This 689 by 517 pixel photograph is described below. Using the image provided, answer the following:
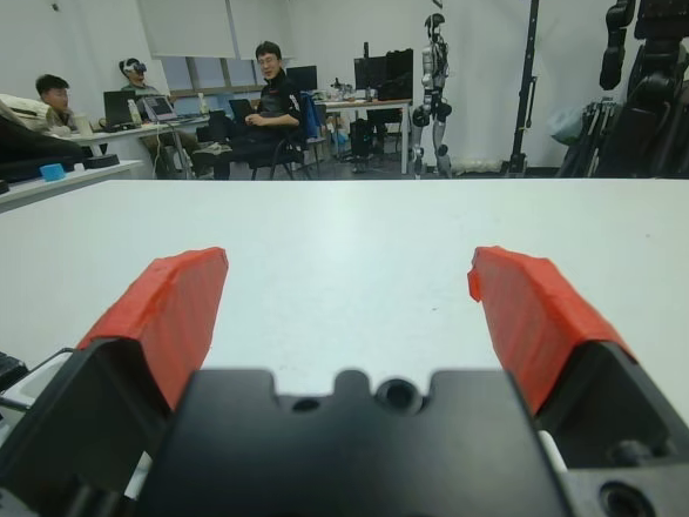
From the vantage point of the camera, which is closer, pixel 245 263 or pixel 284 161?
pixel 245 263

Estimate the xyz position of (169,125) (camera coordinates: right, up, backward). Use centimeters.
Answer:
(-122.7, 93.0, -255.2)

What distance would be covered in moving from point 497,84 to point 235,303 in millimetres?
3018

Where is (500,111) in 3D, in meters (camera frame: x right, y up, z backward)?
(1.188, 1.115, -2.757)

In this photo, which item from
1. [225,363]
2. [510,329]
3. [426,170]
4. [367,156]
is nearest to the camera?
[510,329]

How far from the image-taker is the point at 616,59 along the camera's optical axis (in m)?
1.54

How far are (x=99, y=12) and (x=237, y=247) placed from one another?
11.509 ft

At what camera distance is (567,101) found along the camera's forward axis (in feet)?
8.32

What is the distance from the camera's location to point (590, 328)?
0.235 ft

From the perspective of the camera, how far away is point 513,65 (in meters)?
2.64

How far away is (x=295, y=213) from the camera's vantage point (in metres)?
0.55

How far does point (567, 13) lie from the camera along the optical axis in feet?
7.90

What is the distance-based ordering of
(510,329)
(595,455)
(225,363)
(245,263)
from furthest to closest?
(245,263) → (225,363) → (510,329) → (595,455)

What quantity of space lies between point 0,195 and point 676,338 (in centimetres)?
124.1

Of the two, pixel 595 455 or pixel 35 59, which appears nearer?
pixel 595 455

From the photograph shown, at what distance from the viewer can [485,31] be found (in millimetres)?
2646

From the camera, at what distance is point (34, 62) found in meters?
2.45

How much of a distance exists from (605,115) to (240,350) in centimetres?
268.0

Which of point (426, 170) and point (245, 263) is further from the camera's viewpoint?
point (426, 170)

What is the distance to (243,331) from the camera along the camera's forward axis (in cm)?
26.2

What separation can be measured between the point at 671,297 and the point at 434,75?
2475mm

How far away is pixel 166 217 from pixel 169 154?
2.69 meters

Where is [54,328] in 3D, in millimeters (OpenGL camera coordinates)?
(-242, -58, -287)
